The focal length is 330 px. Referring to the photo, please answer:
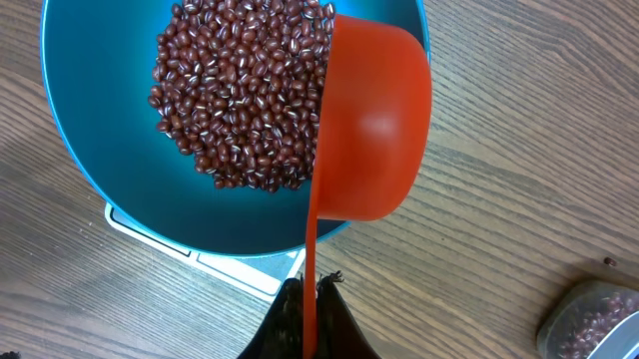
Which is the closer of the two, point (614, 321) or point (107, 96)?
point (107, 96)

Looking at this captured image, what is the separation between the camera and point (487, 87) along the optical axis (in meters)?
0.227

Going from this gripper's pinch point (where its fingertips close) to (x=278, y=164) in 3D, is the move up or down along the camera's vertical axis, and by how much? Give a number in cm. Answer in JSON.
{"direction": "up", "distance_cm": 4.3}

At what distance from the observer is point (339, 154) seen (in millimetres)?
96

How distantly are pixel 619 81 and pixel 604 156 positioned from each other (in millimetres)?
52

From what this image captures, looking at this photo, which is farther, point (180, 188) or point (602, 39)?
point (602, 39)

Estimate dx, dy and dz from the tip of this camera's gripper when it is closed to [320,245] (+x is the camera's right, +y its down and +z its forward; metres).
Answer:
(0.003, 0.018, 0.160)

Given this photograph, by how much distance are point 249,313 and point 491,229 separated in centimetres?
20.5

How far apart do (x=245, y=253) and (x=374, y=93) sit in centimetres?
9.6

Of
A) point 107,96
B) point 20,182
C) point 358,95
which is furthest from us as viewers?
point 20,182

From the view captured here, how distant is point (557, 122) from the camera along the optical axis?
0.752 feet

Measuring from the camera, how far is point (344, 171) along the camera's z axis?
0.098m

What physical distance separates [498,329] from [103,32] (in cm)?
33.6

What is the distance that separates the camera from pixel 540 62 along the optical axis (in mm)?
222

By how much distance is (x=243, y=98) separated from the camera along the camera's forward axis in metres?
0.179

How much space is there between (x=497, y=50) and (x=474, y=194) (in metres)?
0.103

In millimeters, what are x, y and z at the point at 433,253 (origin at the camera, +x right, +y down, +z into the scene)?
(91, 59, 252)

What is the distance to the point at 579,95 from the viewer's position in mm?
225

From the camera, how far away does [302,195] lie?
0.191 m

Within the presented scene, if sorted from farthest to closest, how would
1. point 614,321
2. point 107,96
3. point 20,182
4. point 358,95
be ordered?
point 20,182 > point 614,321 > point 107,96 > point 358,95

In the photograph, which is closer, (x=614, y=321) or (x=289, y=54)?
(x=289, y=54)

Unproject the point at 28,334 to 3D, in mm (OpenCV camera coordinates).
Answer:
(-255, 139, 285)

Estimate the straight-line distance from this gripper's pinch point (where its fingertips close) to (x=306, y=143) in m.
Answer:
0.106

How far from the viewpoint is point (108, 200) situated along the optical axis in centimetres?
14.8

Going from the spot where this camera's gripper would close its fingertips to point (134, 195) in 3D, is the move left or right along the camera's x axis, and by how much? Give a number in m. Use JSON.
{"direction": "left", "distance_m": 0.090}

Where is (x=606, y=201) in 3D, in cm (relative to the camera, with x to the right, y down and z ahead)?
(21.5, 1.8, 23.8)

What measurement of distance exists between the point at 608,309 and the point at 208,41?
300mm
